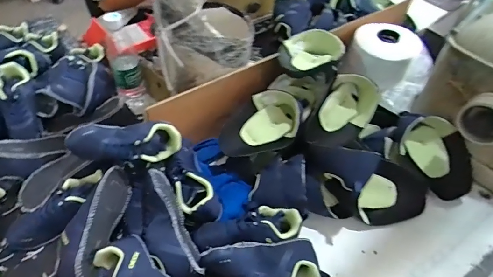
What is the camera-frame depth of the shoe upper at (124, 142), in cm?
63.5
